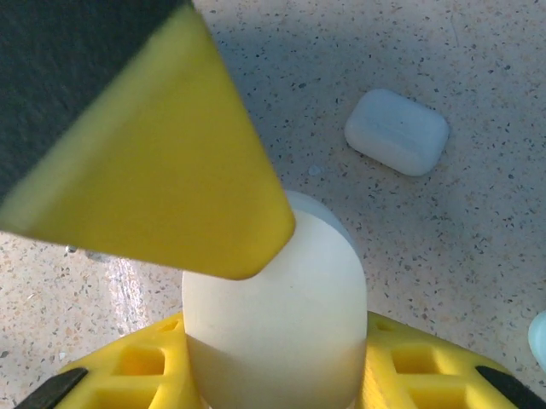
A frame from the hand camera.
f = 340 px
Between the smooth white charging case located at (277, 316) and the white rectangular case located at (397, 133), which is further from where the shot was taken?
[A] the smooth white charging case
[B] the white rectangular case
[B]
